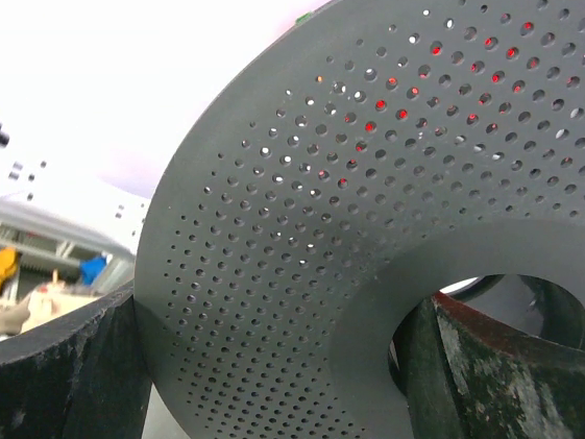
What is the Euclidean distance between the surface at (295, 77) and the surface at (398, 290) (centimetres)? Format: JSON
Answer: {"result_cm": 5.4}
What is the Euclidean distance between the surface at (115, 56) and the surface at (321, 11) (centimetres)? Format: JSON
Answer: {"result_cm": 66.9}
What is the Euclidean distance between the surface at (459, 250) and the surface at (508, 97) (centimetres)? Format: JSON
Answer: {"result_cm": 3.4}
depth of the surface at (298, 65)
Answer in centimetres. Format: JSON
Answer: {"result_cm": 7.9}
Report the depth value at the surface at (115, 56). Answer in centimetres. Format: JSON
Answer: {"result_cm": 64.0}
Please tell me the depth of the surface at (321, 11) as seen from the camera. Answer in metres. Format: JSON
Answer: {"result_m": 0.075}
